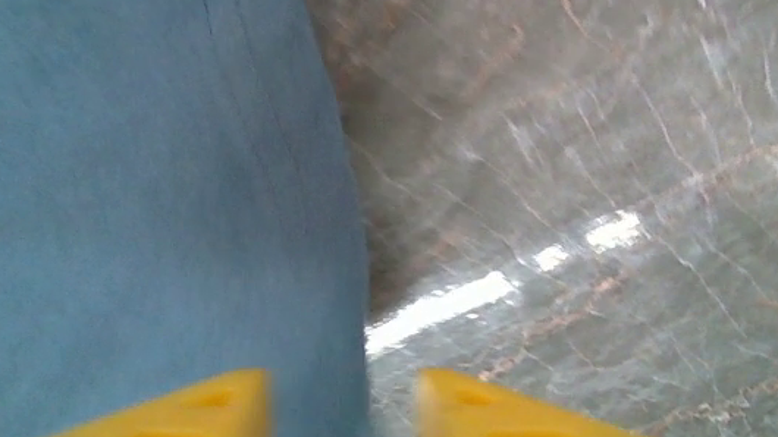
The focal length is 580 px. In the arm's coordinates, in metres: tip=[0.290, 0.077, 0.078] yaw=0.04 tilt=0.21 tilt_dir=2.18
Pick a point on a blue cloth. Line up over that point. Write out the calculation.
Blue cloth: pixel (112, 208)
Spot straight below the gripper: (370, 247)
Offset right in the image ≈ -0.067 m
Offset up in the image ≈ 0.012 m
Image right, in the arm's axes = (cos(yaw), sin(yaw)) = (cos(0.04), sin(0.04)) = (0.999, 0.040)
Image up, in the arm's axes = (-sin(yaw), cos(yaw)) = (-0.040, 0.999)
Move = offset right × image right + offset up × image up = -0.067 × (0.999, 0.040) + 0.012 × (-0.040, 0.999) = (-0.067, 0.009) m
Goal = tip + move = (0.290, 0.077) + (-0.067, 0.009) = (0.223, 0.086) m
Distance to move = √((-0.067)² + 0.009²) = 0.068 m
Lined up before the move (within 0.02 m)? 0.068 ≥ 0.02, so no
